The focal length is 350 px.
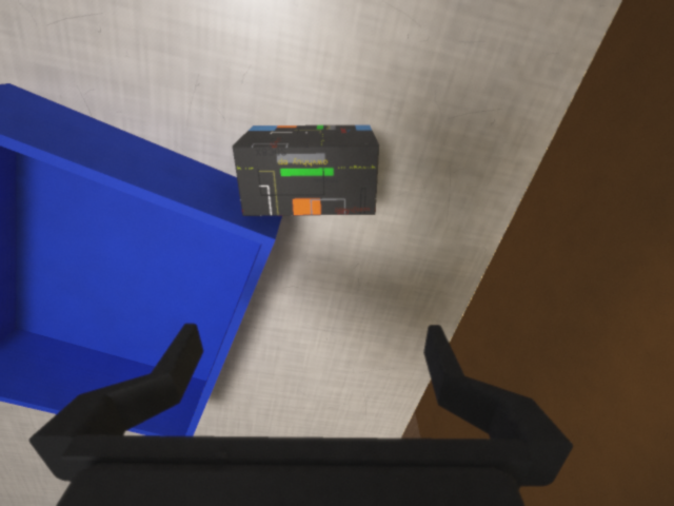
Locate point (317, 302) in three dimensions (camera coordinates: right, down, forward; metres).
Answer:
(-0.017, 0.044, 0.313)

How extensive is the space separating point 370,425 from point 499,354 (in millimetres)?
545

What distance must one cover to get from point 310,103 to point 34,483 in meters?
0.593

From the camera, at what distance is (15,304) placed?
12.04 inches

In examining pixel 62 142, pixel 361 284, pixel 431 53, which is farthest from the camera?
pixel 361 284

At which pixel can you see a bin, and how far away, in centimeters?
[114, 259], 28.5 centimeters

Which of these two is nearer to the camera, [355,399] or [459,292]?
[459,292]

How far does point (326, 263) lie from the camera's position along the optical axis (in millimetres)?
293

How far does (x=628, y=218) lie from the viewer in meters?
0.562

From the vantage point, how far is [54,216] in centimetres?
26.6

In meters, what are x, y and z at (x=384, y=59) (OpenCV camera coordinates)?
(0.030, -0.120, 0.218)

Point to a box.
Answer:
(308, 170)

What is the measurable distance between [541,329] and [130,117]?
76.4cm

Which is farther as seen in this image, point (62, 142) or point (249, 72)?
point (249, 72)

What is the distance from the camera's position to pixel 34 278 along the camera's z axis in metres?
0.294

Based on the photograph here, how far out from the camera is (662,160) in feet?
1.714

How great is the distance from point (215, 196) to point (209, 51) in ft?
0.290

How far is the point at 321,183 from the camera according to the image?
0.649 ft

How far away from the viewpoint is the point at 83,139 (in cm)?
20.5
